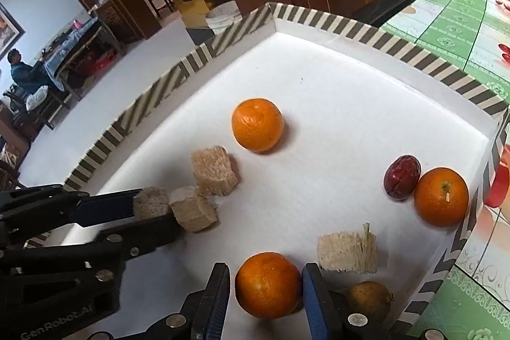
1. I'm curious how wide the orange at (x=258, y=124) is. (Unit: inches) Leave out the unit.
1.2
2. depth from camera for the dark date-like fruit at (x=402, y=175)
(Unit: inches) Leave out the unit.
4.8
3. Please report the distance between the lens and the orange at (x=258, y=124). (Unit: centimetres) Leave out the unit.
14.7
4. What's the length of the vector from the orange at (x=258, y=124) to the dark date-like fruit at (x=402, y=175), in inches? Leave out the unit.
3.4
